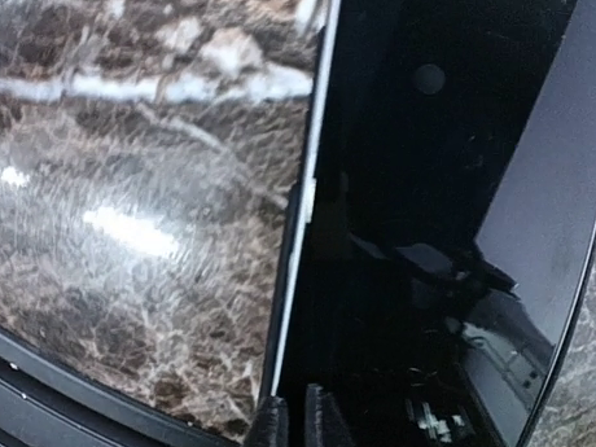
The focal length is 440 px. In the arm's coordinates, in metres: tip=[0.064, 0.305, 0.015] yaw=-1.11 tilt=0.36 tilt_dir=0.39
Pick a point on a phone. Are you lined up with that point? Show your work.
Phone: at (438, 257)
Spot straight below the gripper: (296, 404)
Gap right in the image: about 0.033 m
Gap up in the image: about 0.036 m
Image right, in the arm's axes = (cos(yaw), sin(yaw)) = (cos(-1.11), sin(-1.11)) = (0.445, -0.896)
Image up, in the arm's axes = (-sin(yaw), cos(yaw)) = (0.896, 0.445)
Move = gap right * image right + gap up * image up = 0.033 * (0.445, -0.896) + 0.036 * (0.896, 0.445) = (0.047, -0.014) m
Target = tip + move = (0.064, 0.305) + (0.047, -0.014) = (0.111, 0.291) m
Distance to move = sqrt(0.047^2 + (-0.014)^2) = 0.049 m
Lined up (within 0.02 m)? 0.049 >= 0.02, so no
